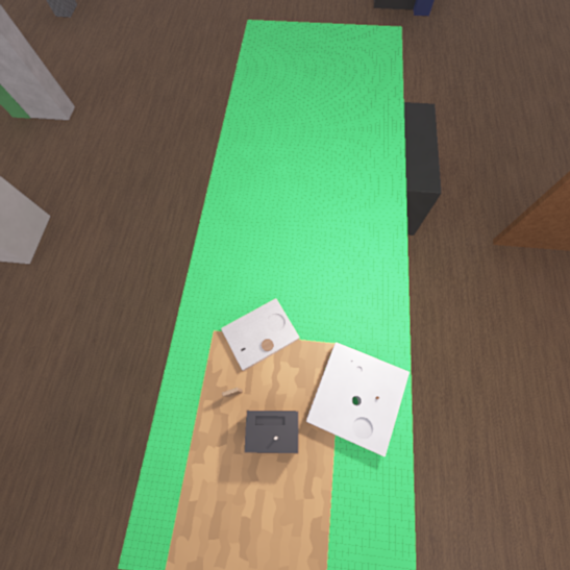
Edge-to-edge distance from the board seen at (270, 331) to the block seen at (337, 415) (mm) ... 72 millimeters
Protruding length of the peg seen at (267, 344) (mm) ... 8 millimeters
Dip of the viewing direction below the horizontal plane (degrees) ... 68°
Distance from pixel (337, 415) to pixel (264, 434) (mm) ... 138 millimeters
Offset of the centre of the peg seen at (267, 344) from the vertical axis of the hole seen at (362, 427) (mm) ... 235 millimeters
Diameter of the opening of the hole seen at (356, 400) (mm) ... 19 millimeters
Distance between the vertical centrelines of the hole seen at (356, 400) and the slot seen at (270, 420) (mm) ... 160 millimeters
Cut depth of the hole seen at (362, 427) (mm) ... 9 millimeters
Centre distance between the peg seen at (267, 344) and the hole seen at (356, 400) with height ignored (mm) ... 201 millimeters
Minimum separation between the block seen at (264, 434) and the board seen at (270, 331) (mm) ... 78 millimeters
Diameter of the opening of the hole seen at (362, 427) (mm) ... 38 millimeters
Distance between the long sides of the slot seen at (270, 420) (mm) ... 15 millimeters
